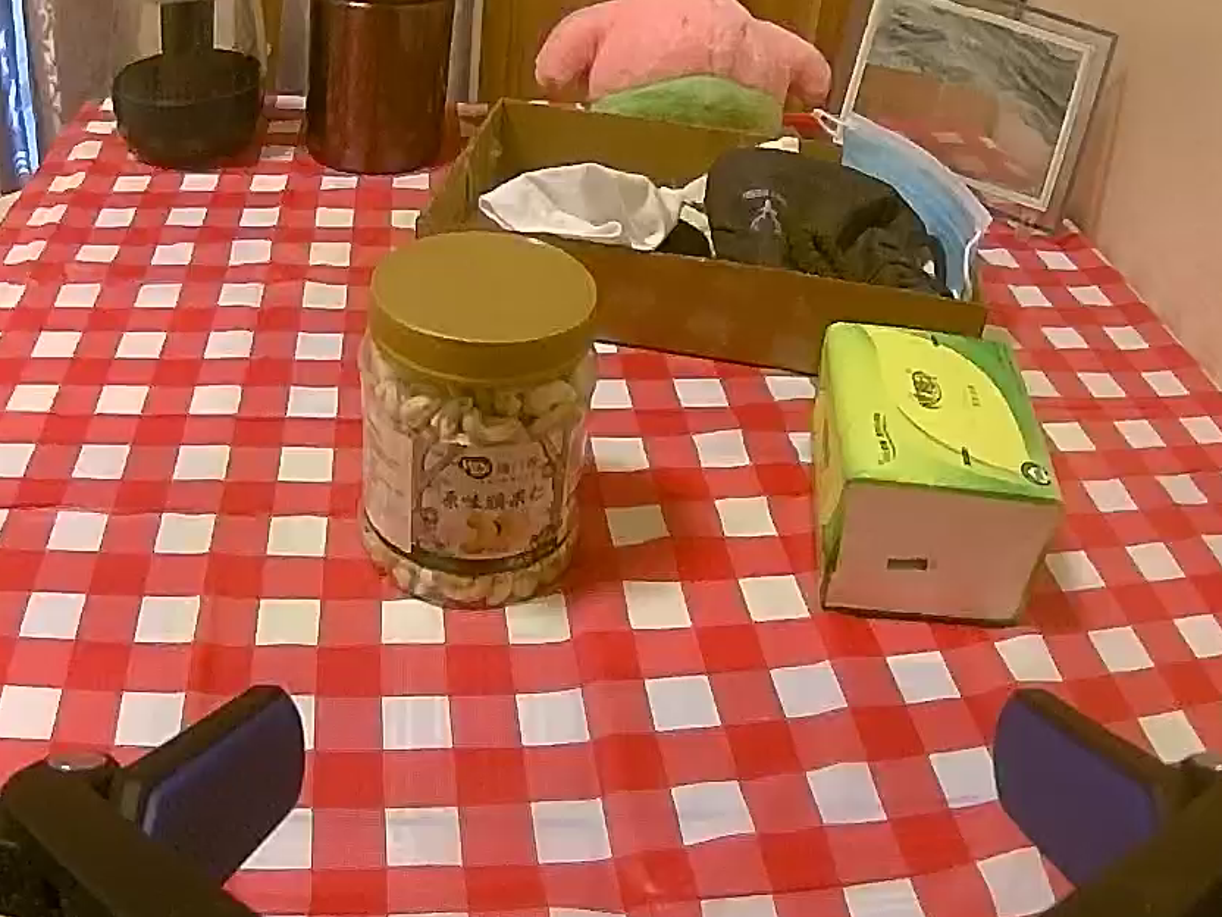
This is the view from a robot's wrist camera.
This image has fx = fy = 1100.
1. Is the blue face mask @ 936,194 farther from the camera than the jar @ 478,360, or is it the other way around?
The blue face mask
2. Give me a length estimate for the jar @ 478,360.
162 mm
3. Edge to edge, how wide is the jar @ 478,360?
91 mm
